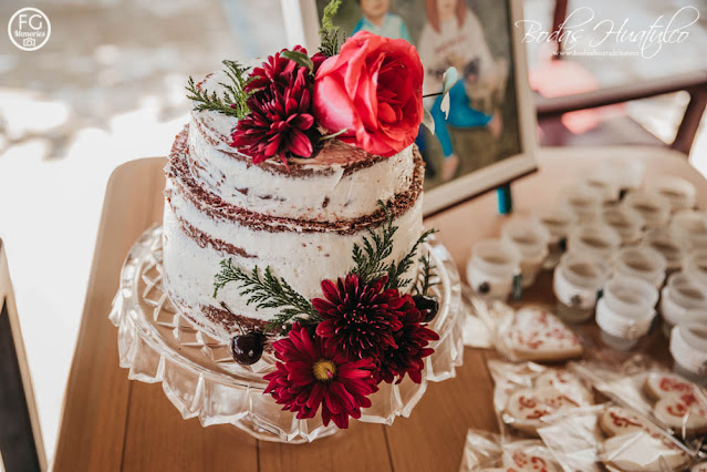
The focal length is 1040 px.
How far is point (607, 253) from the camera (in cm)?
98.1
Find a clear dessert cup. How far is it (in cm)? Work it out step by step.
Position in the image: (625, 310)
Edge pixels: (614, 348), (636, 277)
Span in pixels = √((636 - 614)² + (348 - 277)²) = 74 px
Real span ≈ 6.4 cm
Distance from the camera = focal length × real span / span in pixels = 1040 × 6.4 / 74 = 89.9 cm
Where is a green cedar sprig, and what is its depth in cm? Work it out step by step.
Position in the image: (267, 294)
Edge pixels: (220, 270), (320, 320)
Span in pixels = √((320 - 220)² + (320 - 270)²) = 112 px
Real span ≈ 7.0 cm
Distance from the camera = focal length × real span / span in pixels = 1040 × 7.0 / 112 = 65.0 cm
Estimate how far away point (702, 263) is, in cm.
97.6
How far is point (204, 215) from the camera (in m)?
0.66
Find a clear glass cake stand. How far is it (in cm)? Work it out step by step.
Position in the image: (236, 383)
Edge pixels: (120, 344), (451, 373)
Span in pixels = √((451 - 120)² + (373 - 344)²) = 332 px
Real span ≈ 22.8 cm
Distance from the camera = focal length × real span / span in pixels = 1040 × 22.8 / 332 = 71.4 cm
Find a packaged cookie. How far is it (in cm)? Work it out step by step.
Position in the image: (534, 394)
Edge pixels: (494, 396), (591, 392)
Span in pixels = √((591 - 494)² + (396 - 392)²) = 97 px
Real span ≈ 7.8 cm
Distance from the camera = focal length × real span / span in pixels = 1040 × 7.8 / 97 = 83.6 cm
